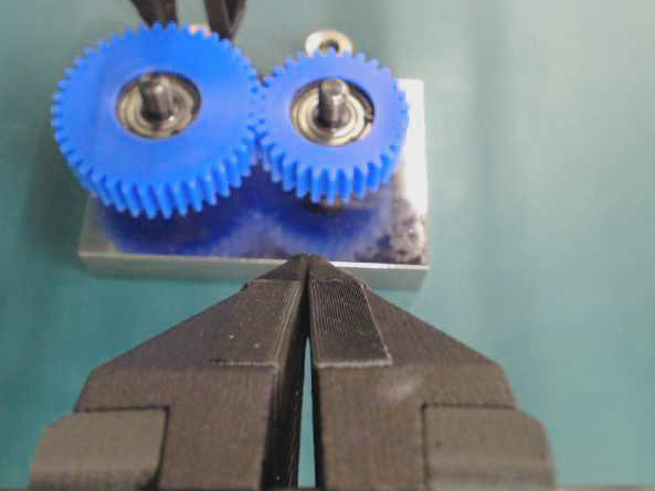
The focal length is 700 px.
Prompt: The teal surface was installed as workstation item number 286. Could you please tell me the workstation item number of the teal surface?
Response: Item number 286

Prompt: In this picture, how far from the camera is pixel x=374, y=36?
Response: approx. 37.9 centimetres

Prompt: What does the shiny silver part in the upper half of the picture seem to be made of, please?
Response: It seems to be made of metal.

Prompt: Camera-to-small metal base plate at pixel x=415, y=152 range?
Response: approx. 32.3 centimetres

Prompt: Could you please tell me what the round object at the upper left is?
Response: A blue gear

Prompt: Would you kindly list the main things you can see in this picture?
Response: I can see two blue gears on shafts with bearings, a silver metal base plate, dark gripper fingers and a teal surface.

